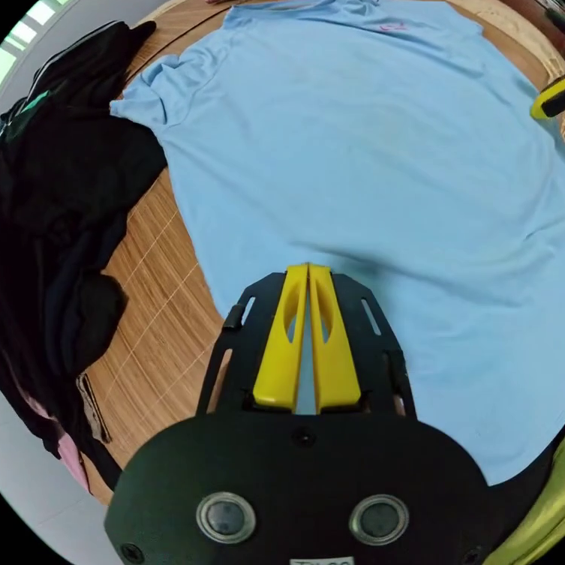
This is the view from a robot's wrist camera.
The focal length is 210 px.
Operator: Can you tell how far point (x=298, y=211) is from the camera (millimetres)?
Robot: approximately 175 millimetres
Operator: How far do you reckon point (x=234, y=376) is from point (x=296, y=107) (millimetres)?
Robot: approximately 242 millimetres
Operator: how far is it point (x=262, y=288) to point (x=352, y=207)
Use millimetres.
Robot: approximately 111 millimetres
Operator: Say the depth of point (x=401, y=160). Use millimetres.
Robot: approximately 152 millimetres
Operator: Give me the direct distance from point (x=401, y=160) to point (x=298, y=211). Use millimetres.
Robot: approximately 108 millimetres
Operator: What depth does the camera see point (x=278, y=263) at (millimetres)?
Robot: approximately 185 millimetres
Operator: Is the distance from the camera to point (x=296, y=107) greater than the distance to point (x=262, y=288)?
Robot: yes
